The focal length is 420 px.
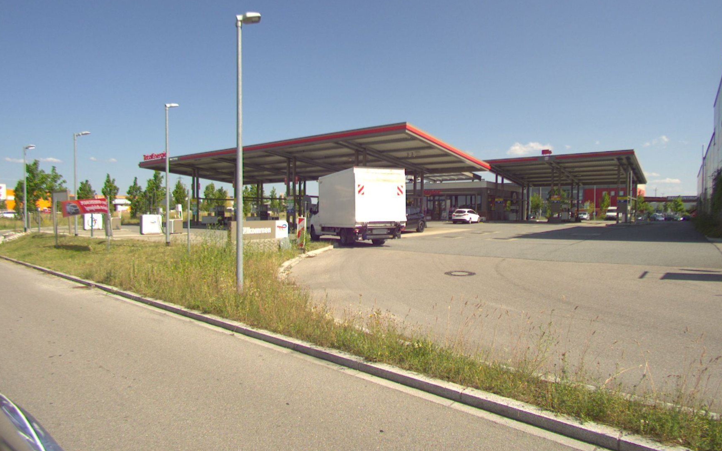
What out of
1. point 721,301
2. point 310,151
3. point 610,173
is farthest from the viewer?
point 610,173

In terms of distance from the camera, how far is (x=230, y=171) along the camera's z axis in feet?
141

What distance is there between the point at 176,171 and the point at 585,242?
131 ft

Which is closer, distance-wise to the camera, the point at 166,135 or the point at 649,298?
the point at 649,298

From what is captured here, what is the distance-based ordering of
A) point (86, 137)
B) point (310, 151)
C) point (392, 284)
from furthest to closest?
point (310, 151)
point (86, 137)
point (392, 284)

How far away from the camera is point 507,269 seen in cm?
1136

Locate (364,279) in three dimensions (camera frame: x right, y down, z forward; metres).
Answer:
(0.08, 1.32, 10.43)

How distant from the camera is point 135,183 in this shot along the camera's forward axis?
5812 centimetres

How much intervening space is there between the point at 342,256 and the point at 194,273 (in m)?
6.82

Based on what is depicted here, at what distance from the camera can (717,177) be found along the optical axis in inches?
1019

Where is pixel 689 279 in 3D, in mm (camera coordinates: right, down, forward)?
(6937, 1114, 8828)

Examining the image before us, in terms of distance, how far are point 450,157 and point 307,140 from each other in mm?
10143

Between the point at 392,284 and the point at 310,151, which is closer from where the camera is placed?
the point at 392,284

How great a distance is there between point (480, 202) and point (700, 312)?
41.6m

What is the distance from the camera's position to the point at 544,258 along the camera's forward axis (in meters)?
13.4

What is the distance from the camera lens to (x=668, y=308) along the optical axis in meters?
6.62

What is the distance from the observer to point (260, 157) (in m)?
34.6

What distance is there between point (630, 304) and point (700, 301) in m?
1.18

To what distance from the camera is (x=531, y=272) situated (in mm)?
10659

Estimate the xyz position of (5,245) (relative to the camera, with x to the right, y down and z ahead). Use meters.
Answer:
(-20.12, 1.09, 23.44)

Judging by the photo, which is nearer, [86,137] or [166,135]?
[166,135]

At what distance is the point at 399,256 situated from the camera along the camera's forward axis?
1462cm

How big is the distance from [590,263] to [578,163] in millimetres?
33934
